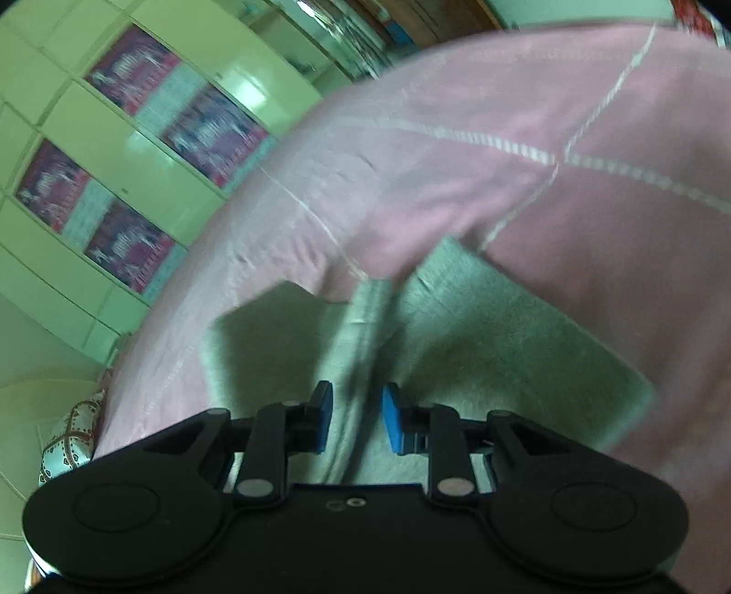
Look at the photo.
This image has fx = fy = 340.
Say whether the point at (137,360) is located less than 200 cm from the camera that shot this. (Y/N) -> Y
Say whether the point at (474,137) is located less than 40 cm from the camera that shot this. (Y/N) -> Y
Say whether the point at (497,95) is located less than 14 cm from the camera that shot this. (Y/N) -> N
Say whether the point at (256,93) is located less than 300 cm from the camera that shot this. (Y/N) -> Y
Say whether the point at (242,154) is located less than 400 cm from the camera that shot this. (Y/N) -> Y
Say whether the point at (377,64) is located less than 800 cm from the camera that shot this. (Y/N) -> Y
